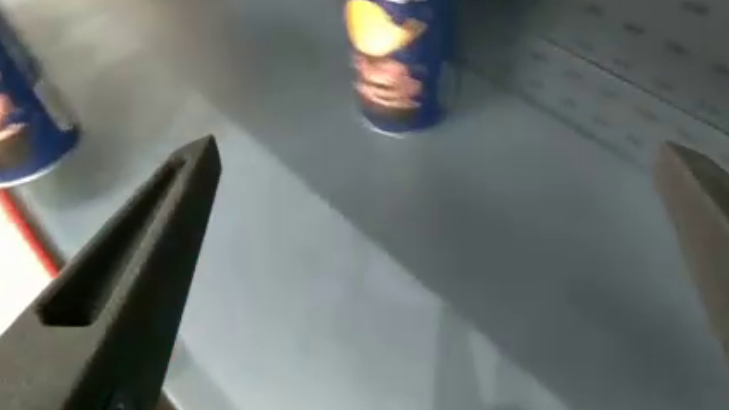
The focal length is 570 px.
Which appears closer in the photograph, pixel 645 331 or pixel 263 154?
pixel 645 331

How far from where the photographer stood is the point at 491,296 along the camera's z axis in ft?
1.075

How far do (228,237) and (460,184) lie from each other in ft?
0.505

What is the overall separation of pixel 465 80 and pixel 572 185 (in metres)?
0.114

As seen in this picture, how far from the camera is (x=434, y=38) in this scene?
31.7cm

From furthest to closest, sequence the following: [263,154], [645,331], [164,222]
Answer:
[263,154] → [645,331] → [164,222]

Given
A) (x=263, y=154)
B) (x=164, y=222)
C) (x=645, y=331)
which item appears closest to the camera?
(x=164, y=222)

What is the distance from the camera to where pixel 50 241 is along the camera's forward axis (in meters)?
0.382

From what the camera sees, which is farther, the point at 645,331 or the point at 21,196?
the point at 21,196

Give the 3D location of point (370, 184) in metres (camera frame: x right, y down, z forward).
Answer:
(0.005, -0.014, 0.378)

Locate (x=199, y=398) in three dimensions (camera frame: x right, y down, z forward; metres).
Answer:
(-0.088, 0.104, 0.317)

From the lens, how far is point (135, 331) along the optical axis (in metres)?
0.086

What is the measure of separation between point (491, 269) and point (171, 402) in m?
0.193

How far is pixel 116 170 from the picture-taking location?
41.1 cm

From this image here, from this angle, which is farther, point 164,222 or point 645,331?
point 645,331

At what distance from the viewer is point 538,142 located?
0.377 m

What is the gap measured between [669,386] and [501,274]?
104 millimetres

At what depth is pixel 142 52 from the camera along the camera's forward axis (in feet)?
1.569

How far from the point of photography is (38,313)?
0.266ft

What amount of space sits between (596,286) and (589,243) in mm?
28

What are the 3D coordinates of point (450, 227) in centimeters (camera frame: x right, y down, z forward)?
(5.4, 1.4, 35.4)

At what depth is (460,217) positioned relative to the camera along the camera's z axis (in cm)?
35.7

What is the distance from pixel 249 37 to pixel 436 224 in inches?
9.28
